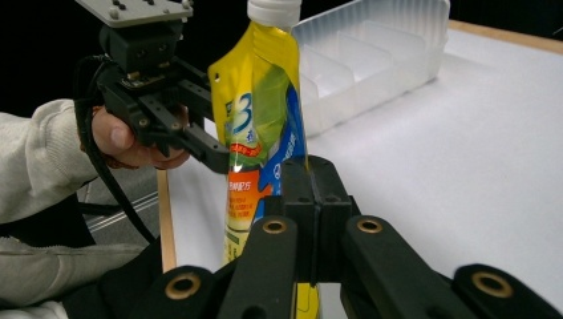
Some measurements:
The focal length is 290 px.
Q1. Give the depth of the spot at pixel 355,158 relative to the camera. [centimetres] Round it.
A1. Somewhere near 31 centimetres.

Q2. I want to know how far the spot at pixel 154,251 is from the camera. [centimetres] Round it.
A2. The depth is 38 centimetres.

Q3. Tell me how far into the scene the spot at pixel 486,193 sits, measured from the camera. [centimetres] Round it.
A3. 24 centimetres.

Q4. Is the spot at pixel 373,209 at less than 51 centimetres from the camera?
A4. yes

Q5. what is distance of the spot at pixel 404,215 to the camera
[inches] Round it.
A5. The spot at pixel 404,215 sits about 10 inches away.

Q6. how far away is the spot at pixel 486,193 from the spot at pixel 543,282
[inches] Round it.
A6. 3 inches

